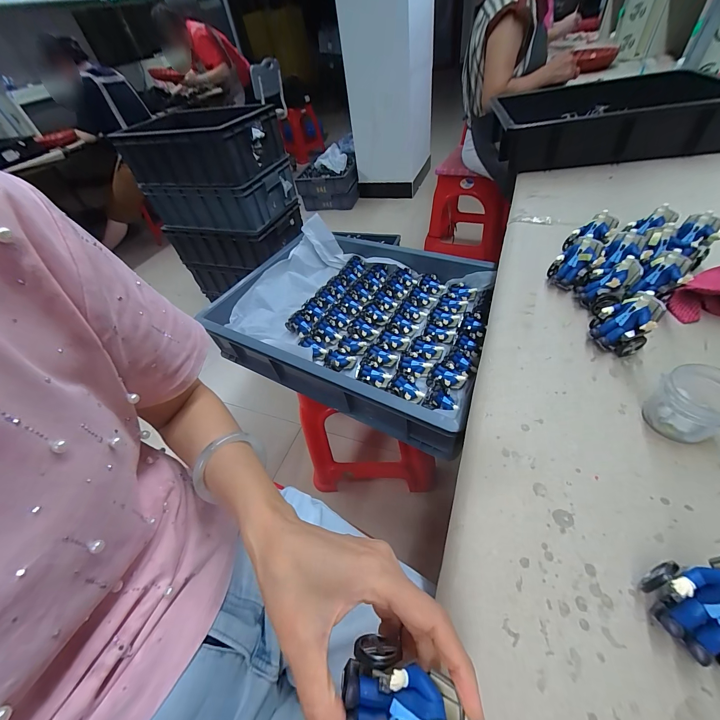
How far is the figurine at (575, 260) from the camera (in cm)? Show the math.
Edge pixels: (595, 239), (553, 285)
Actual size: about 8.1 cm
Size in pixels = sqrt((595 - 553)^2 + (285 - 239)^2) = 62 px
Focal length: about 310 px
Distance from the camera = focal length * actual size / size in pixels = 310 * 8.1 / 62 = 40.5 cm
